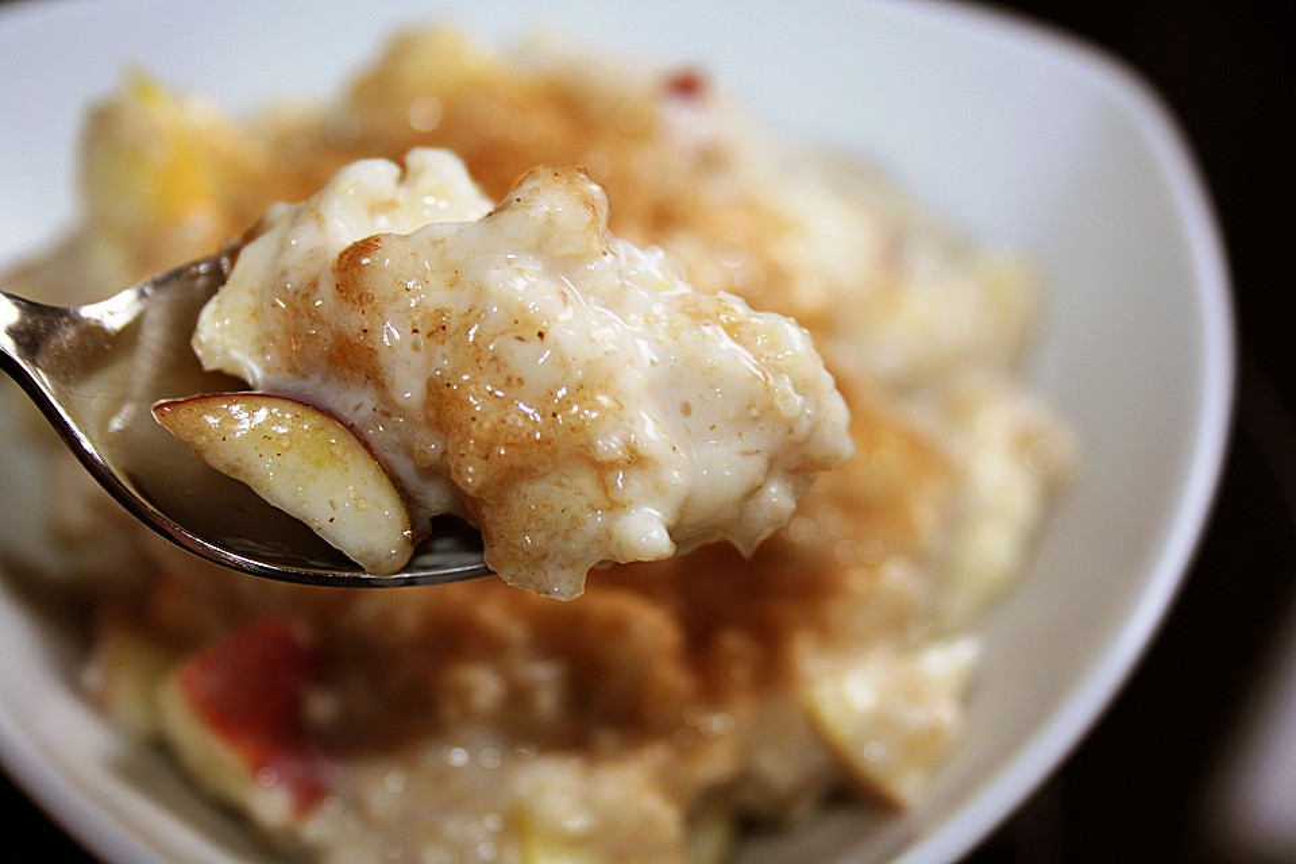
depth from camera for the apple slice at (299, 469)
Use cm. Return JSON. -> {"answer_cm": 12.5}
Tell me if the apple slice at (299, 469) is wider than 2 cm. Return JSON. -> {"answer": false}
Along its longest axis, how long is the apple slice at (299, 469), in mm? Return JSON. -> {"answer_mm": 22}
